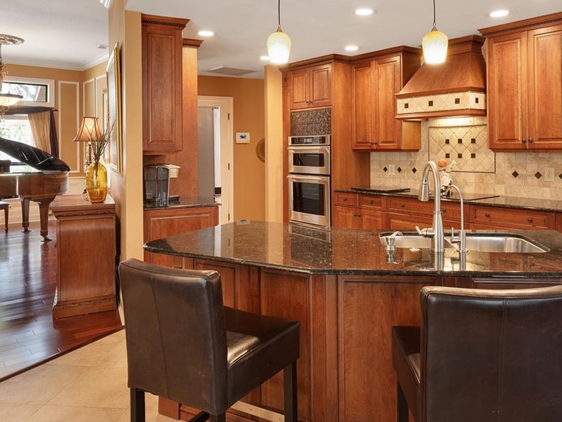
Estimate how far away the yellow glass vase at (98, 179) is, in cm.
420.3
